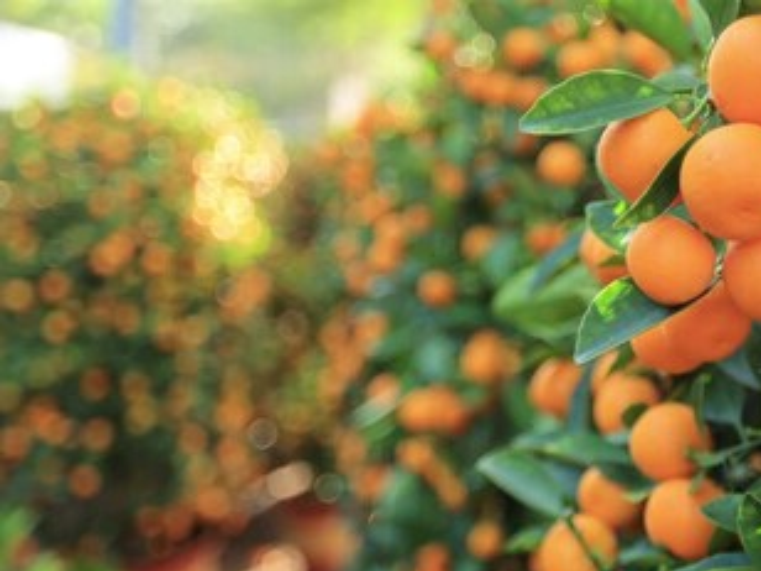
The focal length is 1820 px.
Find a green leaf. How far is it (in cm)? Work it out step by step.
Position in the image: (594, 102)
Opposite edges: (520, 119), (673, 95)
Size in the image = √((673 - 520)² + (119 - 95)²) = 155 px
True size ≈ 5.5 cm
Depth = focal length × true size / size in the image = 1820 × 5.5 / 155 = 64.6 cm
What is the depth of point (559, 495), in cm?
87.7
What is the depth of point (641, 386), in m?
0.80
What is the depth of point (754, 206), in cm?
58.7
